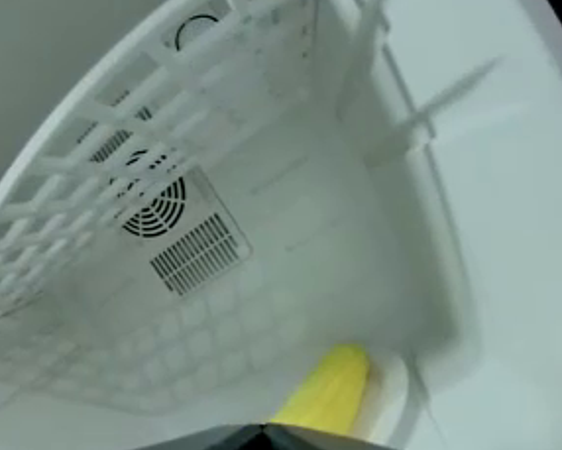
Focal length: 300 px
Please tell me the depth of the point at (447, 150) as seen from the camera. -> About 10.8 cm.
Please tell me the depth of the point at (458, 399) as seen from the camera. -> About 16.1 cm.
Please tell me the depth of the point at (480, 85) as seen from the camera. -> About 7.3 cm.
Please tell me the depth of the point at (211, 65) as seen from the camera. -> About 13.5 cm.
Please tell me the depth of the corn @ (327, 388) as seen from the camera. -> About 19.0 cm.
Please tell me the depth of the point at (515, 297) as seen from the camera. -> About 10.5 cm.
